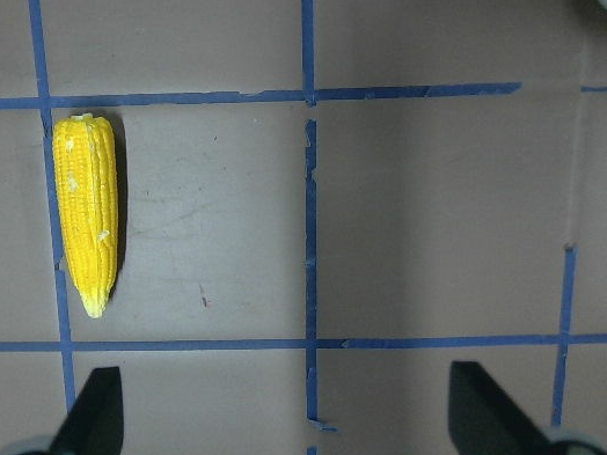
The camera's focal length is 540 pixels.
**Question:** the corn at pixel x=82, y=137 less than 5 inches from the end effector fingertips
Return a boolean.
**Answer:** False

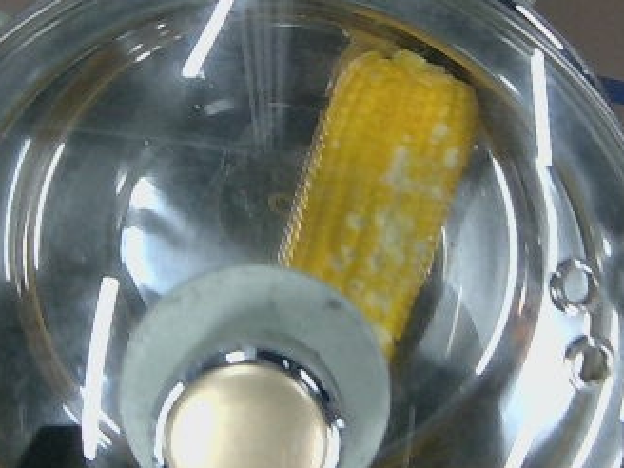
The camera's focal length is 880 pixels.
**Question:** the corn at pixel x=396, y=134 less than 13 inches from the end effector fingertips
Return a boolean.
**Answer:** True

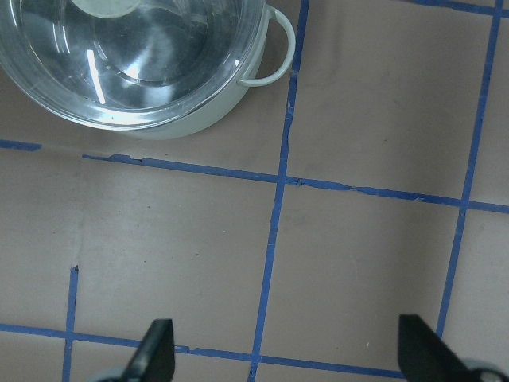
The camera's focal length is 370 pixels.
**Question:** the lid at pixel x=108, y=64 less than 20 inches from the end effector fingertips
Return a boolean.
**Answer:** True

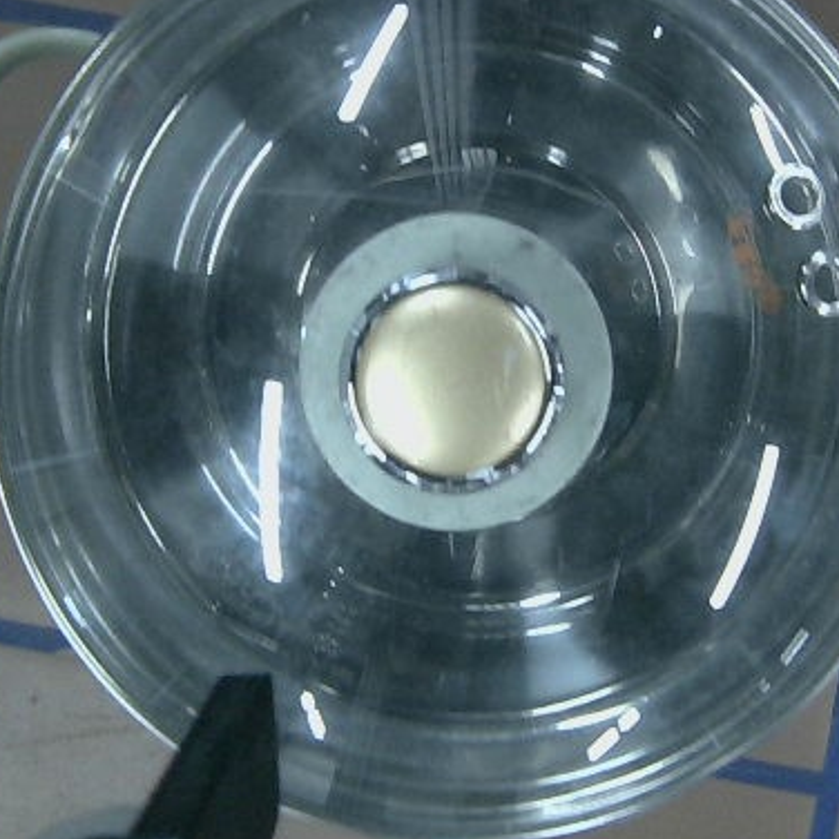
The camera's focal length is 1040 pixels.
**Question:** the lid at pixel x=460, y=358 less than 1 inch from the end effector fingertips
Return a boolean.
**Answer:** False

